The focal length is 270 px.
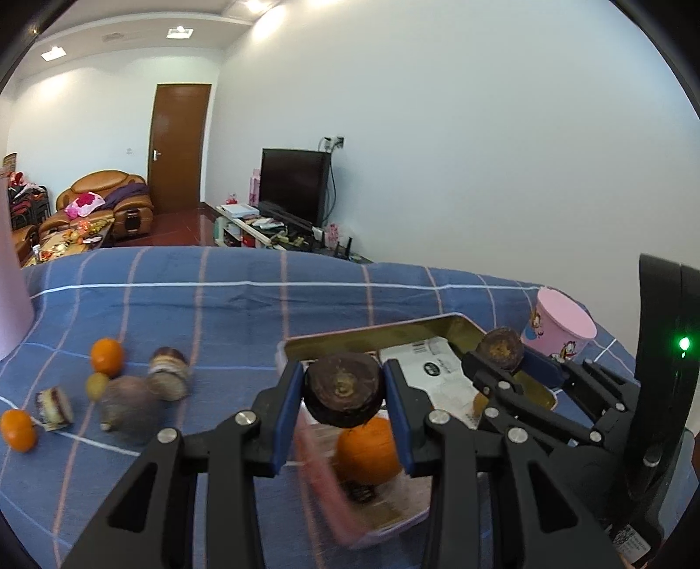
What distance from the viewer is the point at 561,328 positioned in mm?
230

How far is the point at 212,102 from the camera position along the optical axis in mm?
2924

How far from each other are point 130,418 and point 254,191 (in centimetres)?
228.5

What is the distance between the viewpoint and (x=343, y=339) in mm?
224

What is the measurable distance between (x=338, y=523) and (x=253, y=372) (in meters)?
0.148

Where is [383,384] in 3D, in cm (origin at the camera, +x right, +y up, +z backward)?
(1.8, -3.7, -11.0)

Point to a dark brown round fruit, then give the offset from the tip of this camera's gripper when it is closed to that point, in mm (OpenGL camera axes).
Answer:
(344, 389), offset (1, -3, 23)

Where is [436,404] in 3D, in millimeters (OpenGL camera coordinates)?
(84, -93, -215)

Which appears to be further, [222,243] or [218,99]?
[218,99]

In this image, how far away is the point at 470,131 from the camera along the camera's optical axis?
0.871m

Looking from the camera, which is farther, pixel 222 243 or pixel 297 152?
pixel 222 243

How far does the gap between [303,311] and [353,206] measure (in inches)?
51.39

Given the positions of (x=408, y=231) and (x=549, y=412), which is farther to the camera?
(x=408, y=231)

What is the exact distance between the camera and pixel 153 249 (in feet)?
0.844

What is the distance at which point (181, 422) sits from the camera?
15.8cm

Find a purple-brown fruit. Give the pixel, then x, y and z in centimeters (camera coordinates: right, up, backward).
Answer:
(129, 407), at (-13.3, -6.8, -11.8)

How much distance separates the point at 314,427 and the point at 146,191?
3646 mm

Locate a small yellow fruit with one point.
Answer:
(96,385)

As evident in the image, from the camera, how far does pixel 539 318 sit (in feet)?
0.863

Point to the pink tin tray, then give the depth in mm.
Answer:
[372,339], 241 mm

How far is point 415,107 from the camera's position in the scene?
1.017m
